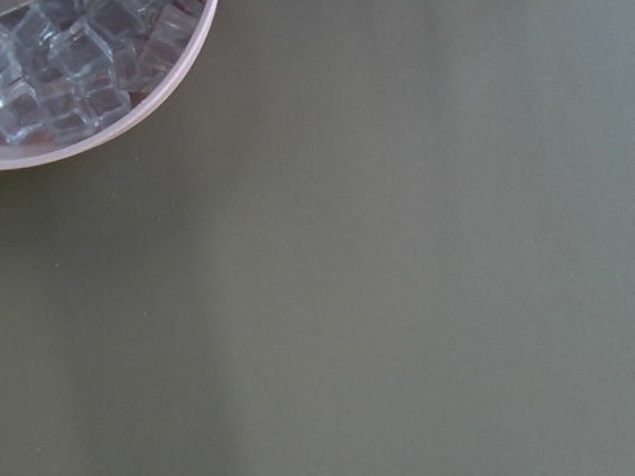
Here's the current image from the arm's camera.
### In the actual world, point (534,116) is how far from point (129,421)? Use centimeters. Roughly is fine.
My estimate is 29 centimeters.

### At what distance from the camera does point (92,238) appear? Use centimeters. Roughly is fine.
35 centimeters or so.

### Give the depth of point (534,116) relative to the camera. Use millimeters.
351 millimeters from the camera.

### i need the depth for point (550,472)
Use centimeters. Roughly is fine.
That's 36 centimeters.

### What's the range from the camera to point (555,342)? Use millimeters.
Roughly 359 millimeters from the viewpoint.

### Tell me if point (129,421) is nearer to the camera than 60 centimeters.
yes

